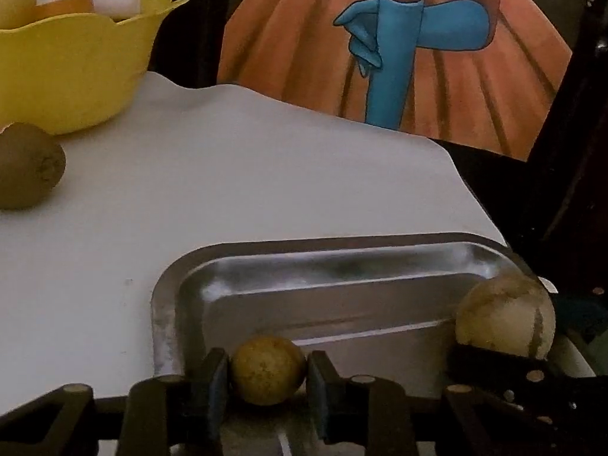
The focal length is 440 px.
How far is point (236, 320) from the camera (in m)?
0.189
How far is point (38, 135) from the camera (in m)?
0.211
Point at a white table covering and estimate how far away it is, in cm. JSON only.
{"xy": [205, 176], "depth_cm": 28.3}
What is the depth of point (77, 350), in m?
0.163
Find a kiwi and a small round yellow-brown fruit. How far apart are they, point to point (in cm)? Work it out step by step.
Kiwi: at (13, 166), depth ≈ 20.0 cm
Small round yellow-brown fruit: at (268, 370), depth ≈ 14.4 cm
Difference across the image ≈ 15.8 cm
Depth difference = 20.0 - 14.4 = 5.6 cm
Total distance = sqrt(difference across the image^2 + depth difference^2) = sqrt(15.8^2 + 5.6^2) = 16.8 cm
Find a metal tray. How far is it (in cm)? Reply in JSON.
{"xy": [169, 312], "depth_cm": 17.5}
